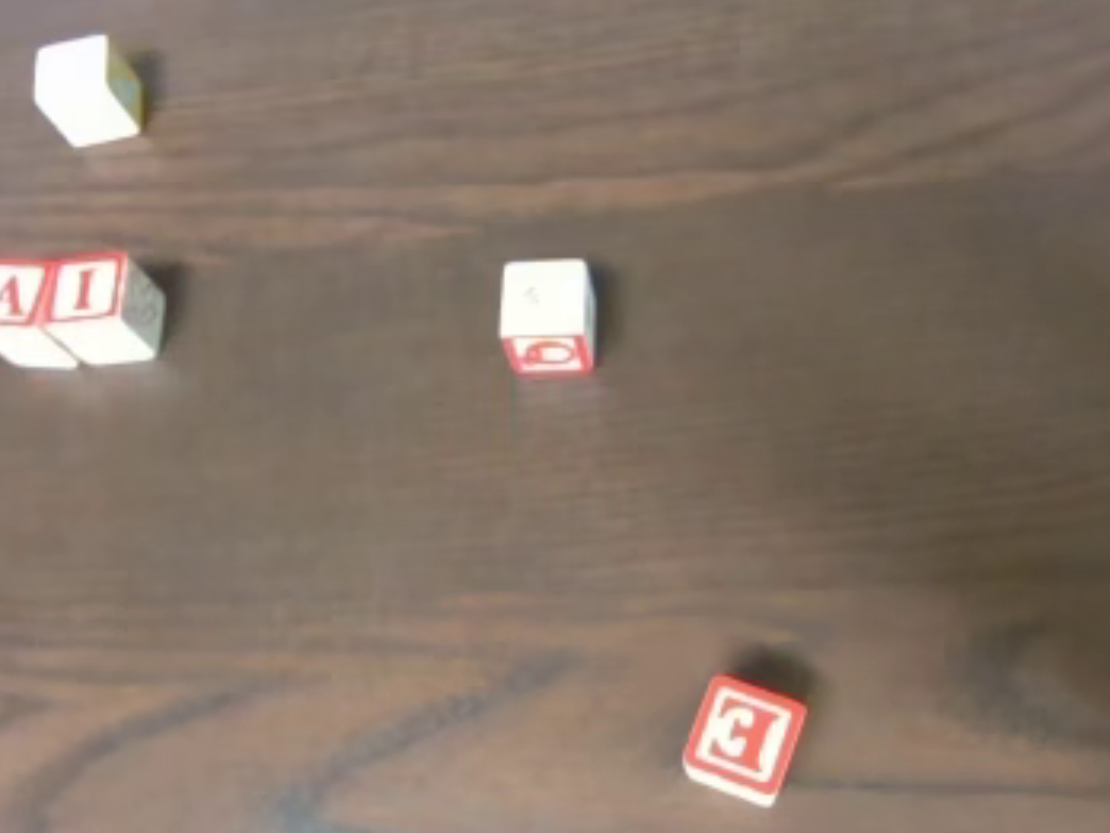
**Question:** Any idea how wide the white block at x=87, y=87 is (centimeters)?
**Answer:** 4.2 centimeters

